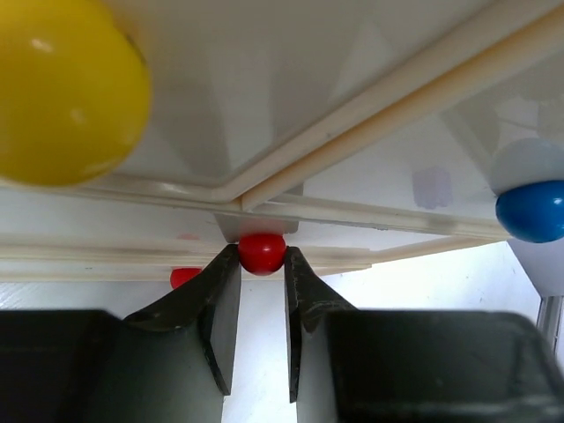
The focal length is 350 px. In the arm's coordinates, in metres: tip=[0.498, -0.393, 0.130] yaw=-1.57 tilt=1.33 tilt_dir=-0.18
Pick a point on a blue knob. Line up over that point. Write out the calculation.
Blue knob: at (530, 211)
Spot straight below the gripper: (262, 253)
Offset right in the image ≈ 0.027 m
Offset up in the image ≈ -0.006 m, ignoring height (the point only appears above the landing spot because of the viewpoint)
Image right, in the arm's axes = (cos(yaw), sin(yaw)) = (cos(-1.57), sin(-1.57)) = (0.001, -1.000)
Image up, in the arm's axes = (-sin(yaw), cos(yaw)) = (1.000, 0.001)
Move = offset right × image right + offset up × image up = 0.027 × (0.001, -1.000) + (-0.006) × (1.000, 0.001) = (-0.006, -0.027) m
Goal = tip + move = (0.498, -0.393) + (-0.006, -0.027) = (0.492, -0.420) m
Length of the move = √((-0.006)² + (-0.027)²) = 0.028 m
Lined up already (within 0.02 m)? 0.028 ≥ 0.02, so no
